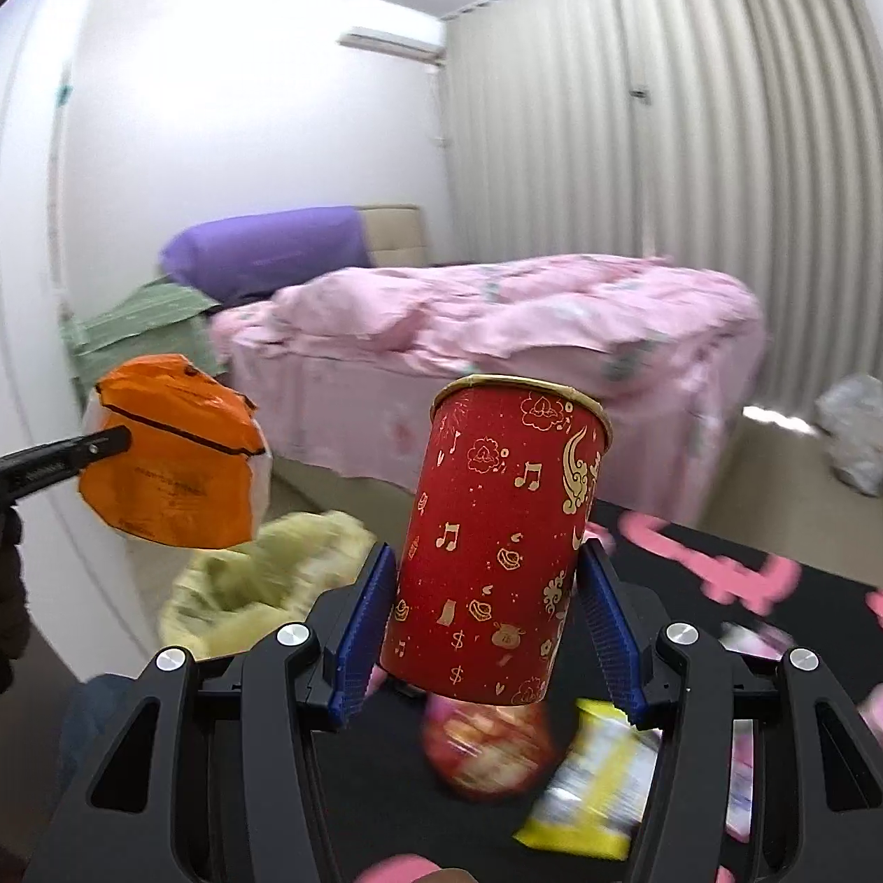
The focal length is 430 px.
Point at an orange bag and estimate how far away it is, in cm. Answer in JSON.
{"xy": [191, 483], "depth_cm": 24.9}
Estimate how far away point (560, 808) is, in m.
0.164
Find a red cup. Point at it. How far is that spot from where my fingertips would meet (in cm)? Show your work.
Where the fingertips would meet: at (489, 562), depth ≈ 12.9 cm
Red cup: at (513, 448), depth ≈ 10.8 cm
Ahead = object depth - fingertip depth = 10.8 - 12.9 = -2.1 cm
Right of the fingertips ≈ 0.6 cm
Down from the fingertips ≈ -3.5 cm
Distance = √(ahead² + right² + down²) = √((-2.1)² + 0.6² + (-3.5)²) = 4.1 cm
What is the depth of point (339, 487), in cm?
114.2
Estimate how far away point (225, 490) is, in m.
0.263
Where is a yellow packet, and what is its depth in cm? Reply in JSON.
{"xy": [591, 808], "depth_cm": 15.8}
